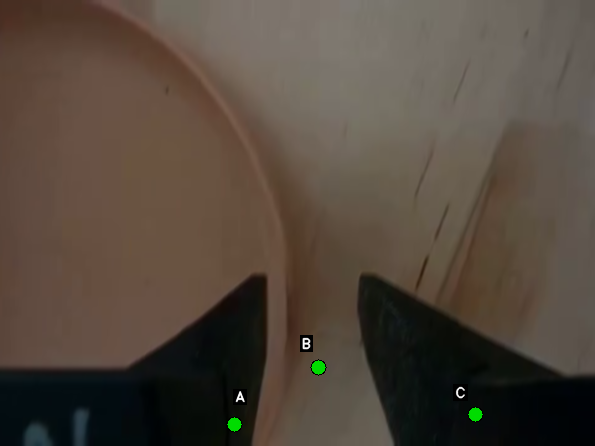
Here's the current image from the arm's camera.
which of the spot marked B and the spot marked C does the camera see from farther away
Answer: the spot marked B
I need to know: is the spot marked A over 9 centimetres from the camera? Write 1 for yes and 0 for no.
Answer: 0
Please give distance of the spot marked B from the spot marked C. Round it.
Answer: 6 centimetres
